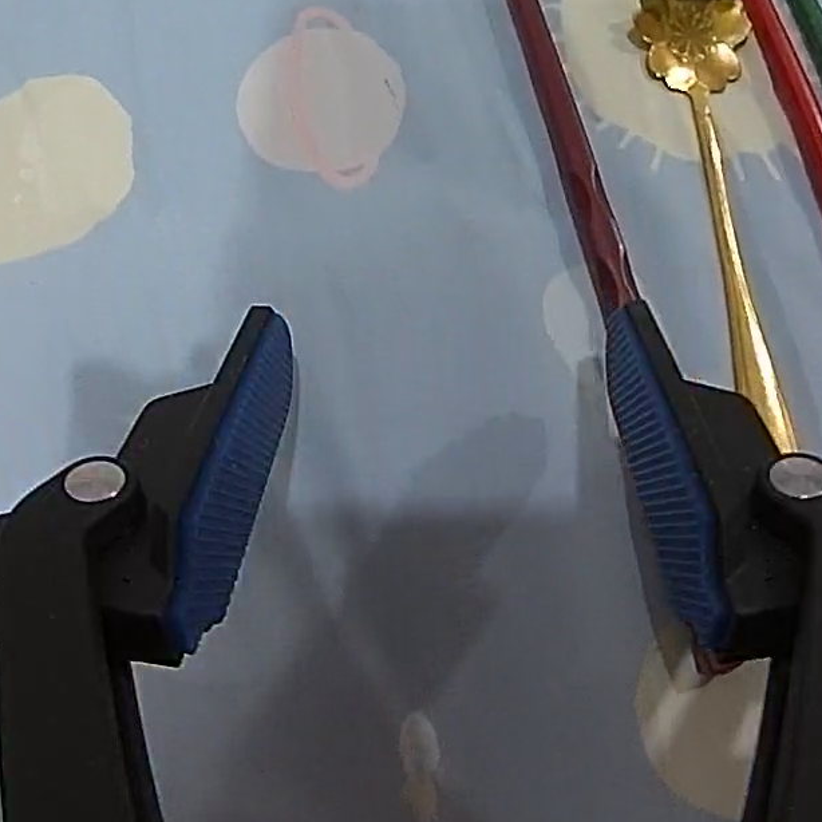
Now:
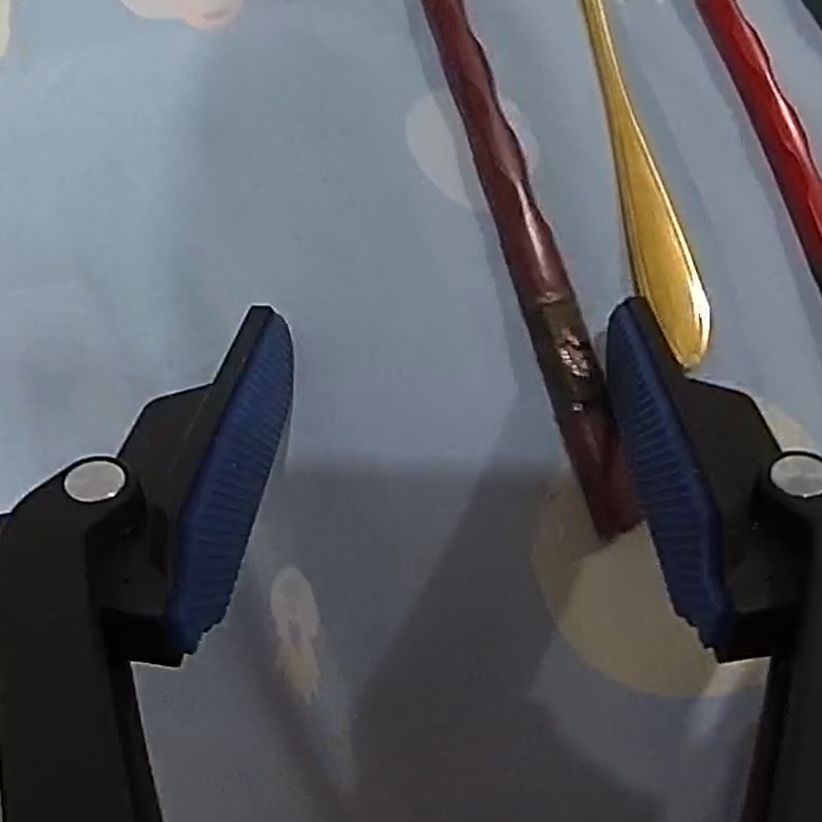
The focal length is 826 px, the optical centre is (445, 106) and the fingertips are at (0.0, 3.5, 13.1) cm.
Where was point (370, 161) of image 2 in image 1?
[506, 341]
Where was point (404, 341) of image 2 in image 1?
[528, 509]
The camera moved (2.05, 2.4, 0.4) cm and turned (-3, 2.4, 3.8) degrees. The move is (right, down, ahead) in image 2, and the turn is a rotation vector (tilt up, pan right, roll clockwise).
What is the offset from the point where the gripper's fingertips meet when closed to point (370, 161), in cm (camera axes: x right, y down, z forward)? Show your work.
Match in image 1: (506, 341)
Lens distortion: small
Without the rotation = (506, 341) rotated by (3, -2.4, -3.8) degrees = (485, 291)
Disparity in y = 291 − 161 = 130 px
Pixels from centre = 291 − 106 = 185 px
Depth = (focal length × move down − pixels from centre × move ahead) ÷ disparity = (826 × 2.4 − 185 × 0.4) ÷ 130 = (1982.4 − 74) ÷ 130 = 1908.4 ÷ 130 = 14.7 cm
Right of the camera = (x − centre x) × depth ÷ focal length = (370 − 445) × 14.7 ÷ 826 = -1.3 cm
Down from the camera = (y − centre y) × depth ÷ focal length = (161 − 106) × 14.7 ÷ 826 = 1.0 cm
Offset = (right, down, depth) − fingertips = (-1.3, 1.0, 14.7) − (0.0, 3.5, 13.1) = (-1.3, -2.5, 1.6) cm
Would the fingertips close on that exact spot? no
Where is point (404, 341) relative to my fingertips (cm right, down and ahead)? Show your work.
Match in image 1: (528, 509)
Lens distortion: too large to triangulate
Depth by eye ≈ 12.9 cm
Right of the camera = (x − centre x) × depth ÷ focal length = (404 − 445) × 12.9 ÷ 826 = -0.6 cm
Down from the camera = (y − centre y) × depth ÷ focal length = (341 − 106) × 12.9 ÷ 826 = 3.7 cm
Offset = (right, down, depth) − fingertips = (-0.6, 3.7, 12.9) − (0.0, 3.5, 13.1) = (-0.6, 0.2, -0.2) cm
Would the fingertips close on that exact spot? yes
